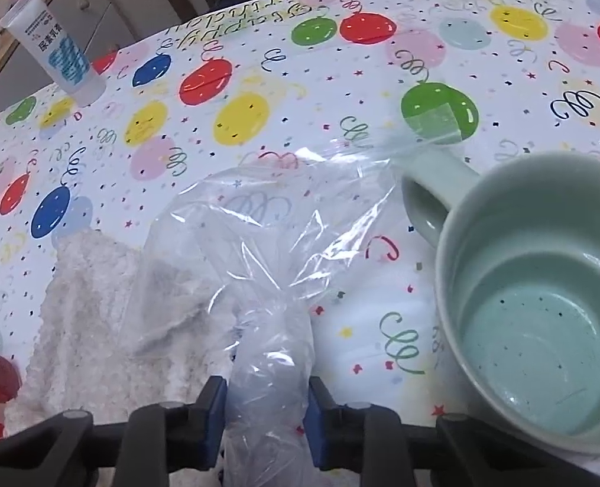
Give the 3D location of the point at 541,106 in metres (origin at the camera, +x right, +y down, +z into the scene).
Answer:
(0.142, -0.083, 0.222)

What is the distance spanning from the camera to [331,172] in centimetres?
19.6

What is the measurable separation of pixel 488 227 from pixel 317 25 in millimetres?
255

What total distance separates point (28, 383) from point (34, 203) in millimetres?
162

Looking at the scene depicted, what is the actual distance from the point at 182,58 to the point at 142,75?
0.131 ft

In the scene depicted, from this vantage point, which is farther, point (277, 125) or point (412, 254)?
point (277, 125)

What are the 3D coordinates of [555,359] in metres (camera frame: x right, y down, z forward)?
(0.103, 0.043, 0.150)

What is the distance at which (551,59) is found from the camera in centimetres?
24.0

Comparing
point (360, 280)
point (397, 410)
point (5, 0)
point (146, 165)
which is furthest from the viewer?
point (5, 0)

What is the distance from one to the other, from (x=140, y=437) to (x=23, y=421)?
0.178 metres

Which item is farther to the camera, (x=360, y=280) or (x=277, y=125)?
(x=277, y=125)

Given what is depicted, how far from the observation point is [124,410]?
0.618 ft

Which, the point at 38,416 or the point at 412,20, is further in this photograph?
the point at 412,20

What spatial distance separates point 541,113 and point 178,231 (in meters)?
0.210

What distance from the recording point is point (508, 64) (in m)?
0.246

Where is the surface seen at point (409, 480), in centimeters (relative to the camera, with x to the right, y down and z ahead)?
(1.9, 3.8, 6.3)

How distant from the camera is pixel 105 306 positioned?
221mm

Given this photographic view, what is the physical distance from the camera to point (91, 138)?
1.073ft

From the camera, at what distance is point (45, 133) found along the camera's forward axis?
35.9cm

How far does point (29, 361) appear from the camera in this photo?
0.745 ft

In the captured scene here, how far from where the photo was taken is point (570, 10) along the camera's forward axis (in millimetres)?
263

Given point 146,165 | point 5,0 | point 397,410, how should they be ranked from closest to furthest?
point 397,410 < point 146,165 < point 5,0

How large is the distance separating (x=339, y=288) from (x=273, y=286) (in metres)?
0.042
